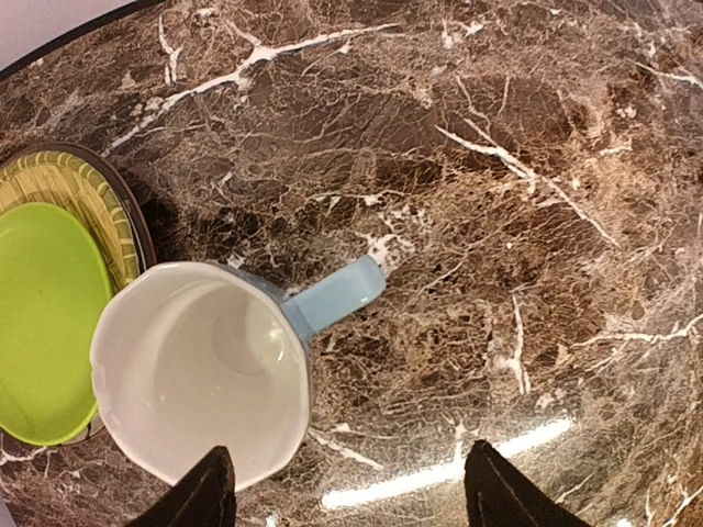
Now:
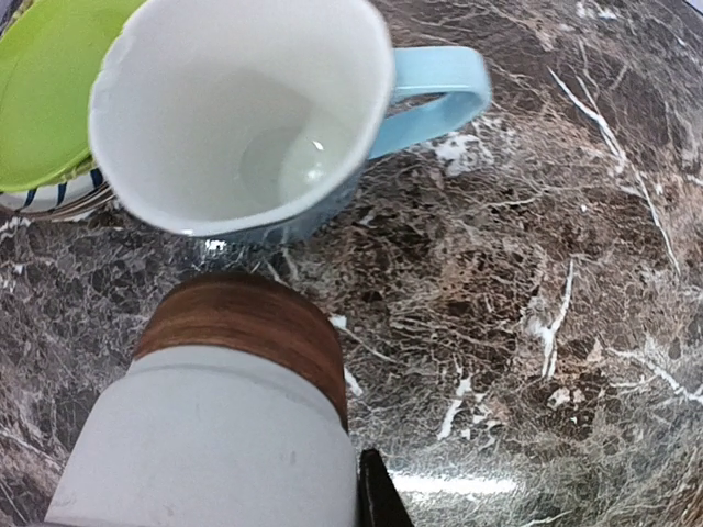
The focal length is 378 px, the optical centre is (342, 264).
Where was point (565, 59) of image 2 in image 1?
[448, 107]
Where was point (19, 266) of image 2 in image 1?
[75, 472]
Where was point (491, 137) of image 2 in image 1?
[405, 227]
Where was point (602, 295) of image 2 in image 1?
[551, 308]
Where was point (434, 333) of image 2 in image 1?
[419, 405]
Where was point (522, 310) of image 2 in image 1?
[484, 356]
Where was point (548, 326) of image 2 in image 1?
[511, 356]
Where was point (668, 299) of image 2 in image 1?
[615, 275]
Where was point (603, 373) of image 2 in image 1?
[576, 366]
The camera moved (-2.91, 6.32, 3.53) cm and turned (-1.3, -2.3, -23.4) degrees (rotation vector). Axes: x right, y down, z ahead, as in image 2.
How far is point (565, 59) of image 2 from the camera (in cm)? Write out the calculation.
In image 1: (448, 107)
Lens distortion: too large to triangulate
Estimated depth ≈ 19.5 cm
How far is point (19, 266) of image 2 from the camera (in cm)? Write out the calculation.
In image 1: (75, 472)
Lens distortion: too large to triangulate
Estimated depth ≈ 19.2 cm
